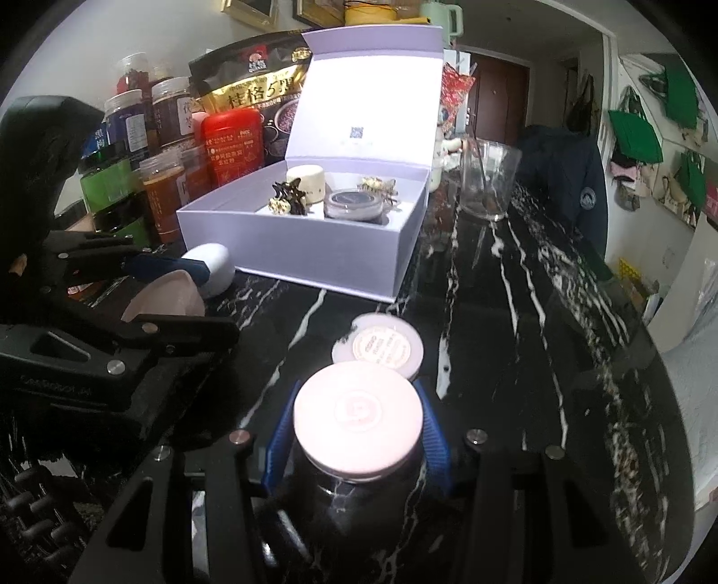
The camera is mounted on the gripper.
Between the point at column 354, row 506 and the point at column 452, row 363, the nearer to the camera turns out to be the point at column 354, row 506.
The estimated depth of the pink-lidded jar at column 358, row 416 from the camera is 9.6 cm.
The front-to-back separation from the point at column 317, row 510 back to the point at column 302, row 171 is 22.7 cm.
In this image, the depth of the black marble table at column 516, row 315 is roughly 19.8 cm.
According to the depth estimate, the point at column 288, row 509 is 9.9 cm from the camera.
